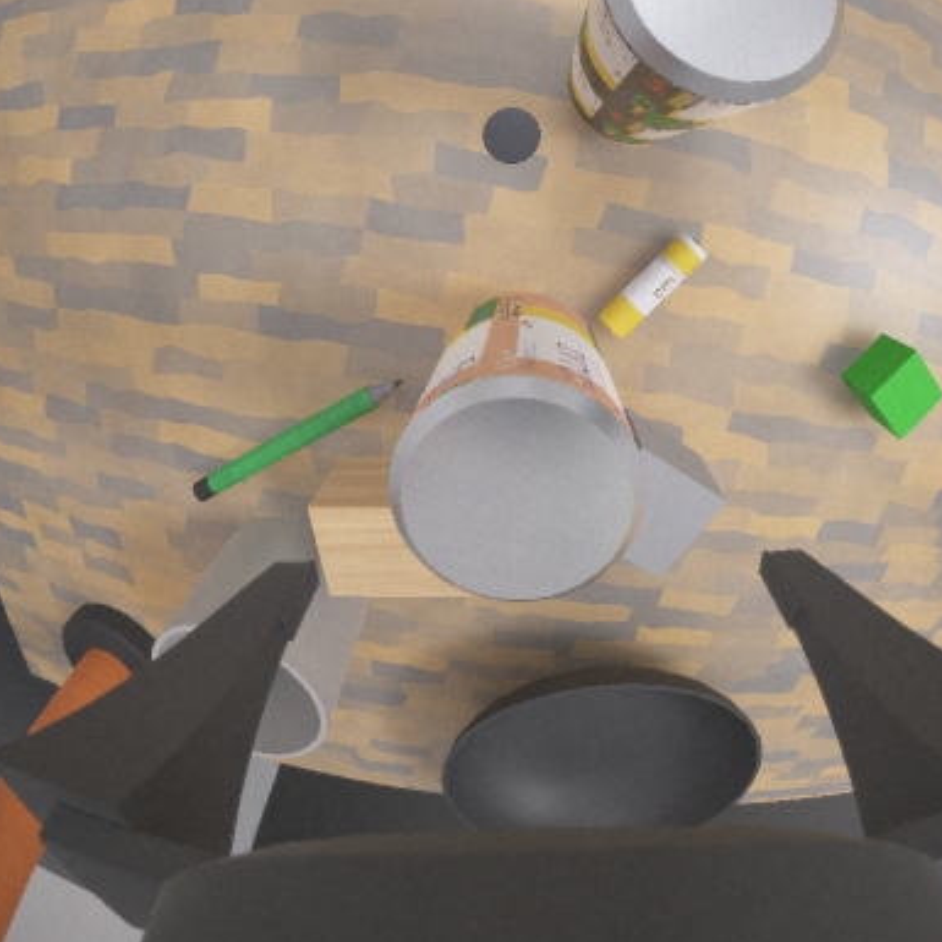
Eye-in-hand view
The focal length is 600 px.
In the plane perpendicular to the gripper's axis, the tool must move to align with the mug at (x=304, y=656) by 0.10 m to the left and 0.11 m down.
Before approaching the can at (x=703, y=11), the arm must first move 0.03 m to the right and 0.10 m up.
Measured from the camera, the battery at (x=652, y=285) is 0.24 m away.
The along-axis distance from the fingertips to the coin at (x=512, y=135) works out to 0.16 m.
The axial distance from the jaws to the can at (x=519, y=458) is 0.04 m.
I need to move sideways to line up with the pen at (x=294, y=439), and the move is 0.11 m to the left.
The left/right gap between the gripper fingers and the block at (x=669, y=497) measures 0.05 m to the right.
